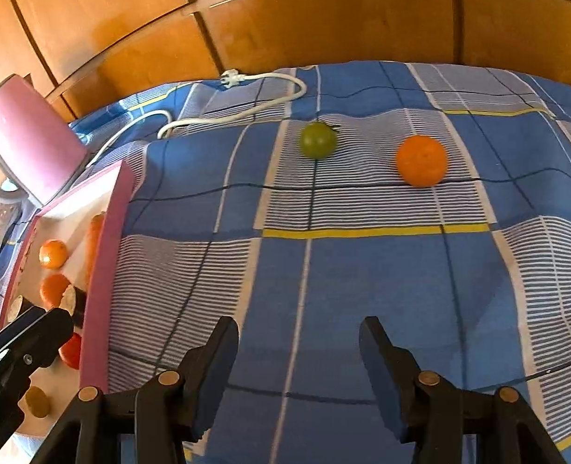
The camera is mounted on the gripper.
What's the range from the camera to pixel (73,392)?
153 mm
I need to know if pixel (137,23) is closer than 170 mm to the camera. (yes/no)
No
Depth to the loose orange at (422,160), please.
182 mm
What's the range from the camera to the green fruit at (317,139)?
232 mm
closest to cam between pixel (280,399) and pixel (256,228)?
Pixel (280,399)
How far apart, point to point, are pixel (313,129) and the loose orange at (422,160)?
96 mm
